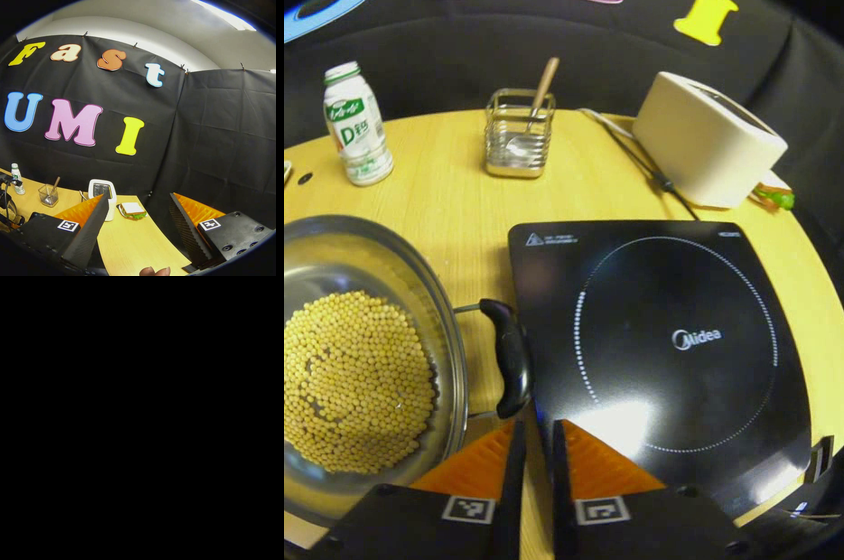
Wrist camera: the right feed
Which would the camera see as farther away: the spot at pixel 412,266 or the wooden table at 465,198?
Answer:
wooden table at 465,198
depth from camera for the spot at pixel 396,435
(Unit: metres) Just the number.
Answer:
0.160
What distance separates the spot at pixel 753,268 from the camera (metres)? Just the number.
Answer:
0.244
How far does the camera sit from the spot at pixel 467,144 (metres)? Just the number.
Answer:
0.367
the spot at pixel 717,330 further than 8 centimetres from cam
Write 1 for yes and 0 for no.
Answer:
1
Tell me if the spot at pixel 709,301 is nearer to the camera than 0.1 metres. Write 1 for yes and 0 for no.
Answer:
0
